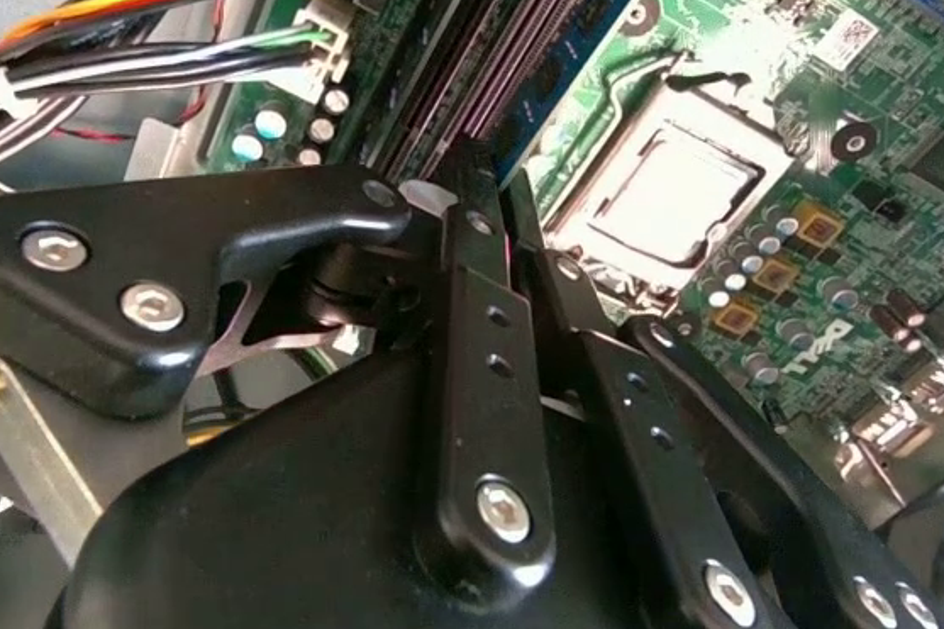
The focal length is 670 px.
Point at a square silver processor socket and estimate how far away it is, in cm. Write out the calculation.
Pixel: (677, 182)
Edges: (606, 263), (737, 112)
Span in pixels = √((737 − 606)² + (263 − 112)²) = 200 px
Real span ≈ 5.5 cm
Depth = focal length × real span ÷ span in pixels = 670 × 5.5 ÷ 200 = 18.4 cm
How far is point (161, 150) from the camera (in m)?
0.190
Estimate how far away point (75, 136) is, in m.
0.195
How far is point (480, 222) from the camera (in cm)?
12.7
